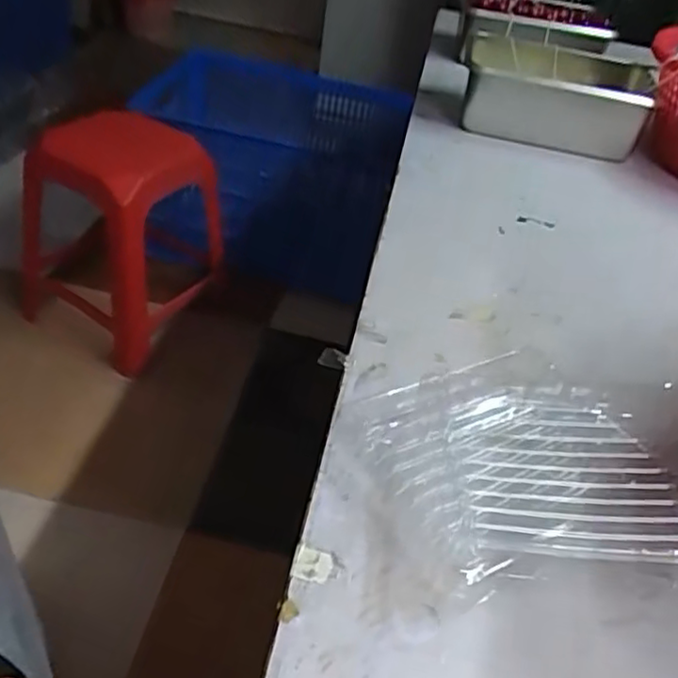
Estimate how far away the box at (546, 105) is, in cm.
93.1
